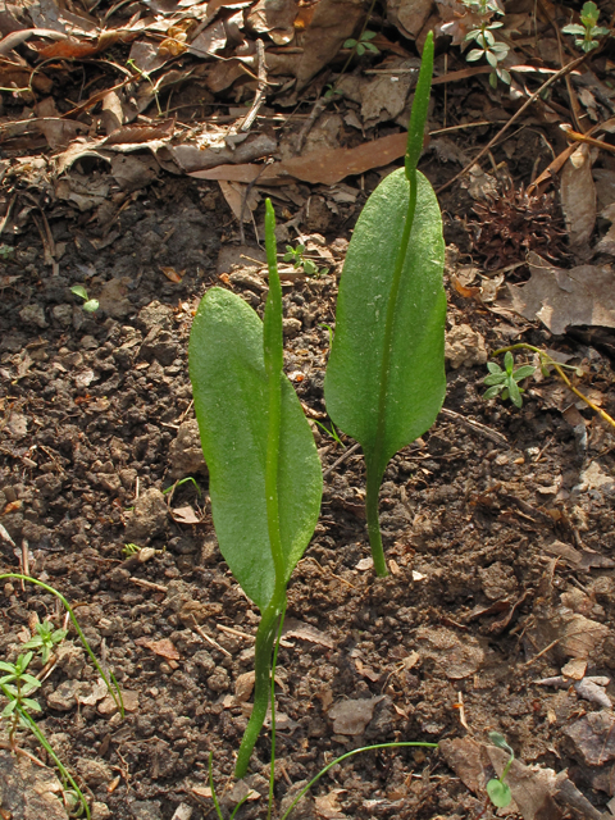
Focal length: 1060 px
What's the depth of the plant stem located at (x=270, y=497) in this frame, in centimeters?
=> 22.5 centimetres.
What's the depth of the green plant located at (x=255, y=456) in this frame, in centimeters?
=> 25.3 centimetres.
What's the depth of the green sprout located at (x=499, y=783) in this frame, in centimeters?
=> 23.2 centimetres.
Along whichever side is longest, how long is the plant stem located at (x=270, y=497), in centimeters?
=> 12.1 centimetres.
